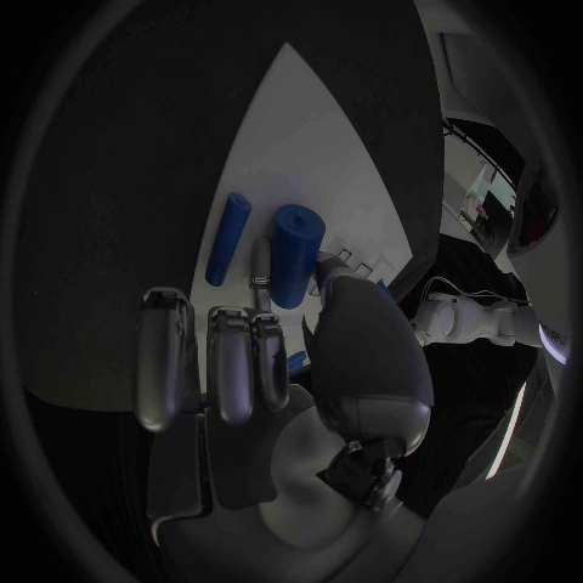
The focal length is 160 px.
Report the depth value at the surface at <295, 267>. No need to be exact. 12 cm.
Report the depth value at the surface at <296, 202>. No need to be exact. 11 cm.
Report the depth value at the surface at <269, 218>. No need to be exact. 11 cm.
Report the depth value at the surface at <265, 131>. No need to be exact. 8 cm.
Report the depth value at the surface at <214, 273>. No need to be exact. 10 cm.
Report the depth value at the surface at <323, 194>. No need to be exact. 12 cm.
